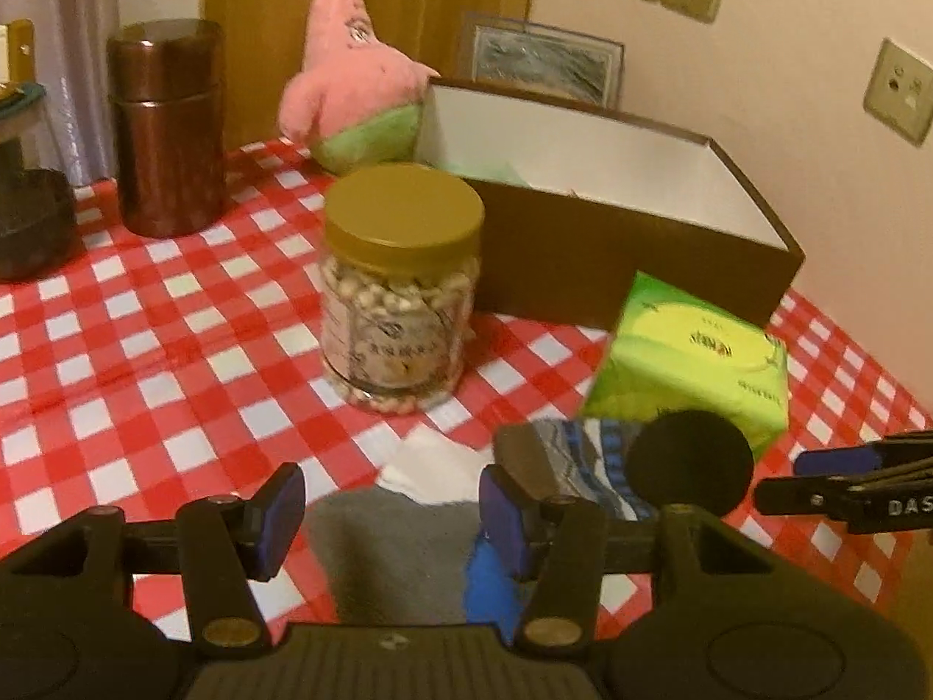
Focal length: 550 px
the nut jar located at (400,266) size along longest axis: 16.0 cm
estimated depth of the brown canister: 38.7 cm
the nut jar located at (400,266) width (real): 8.9 cm
proximity winner the nut jar located at (400,266) vs the brown box located at (625,179): The nut jar
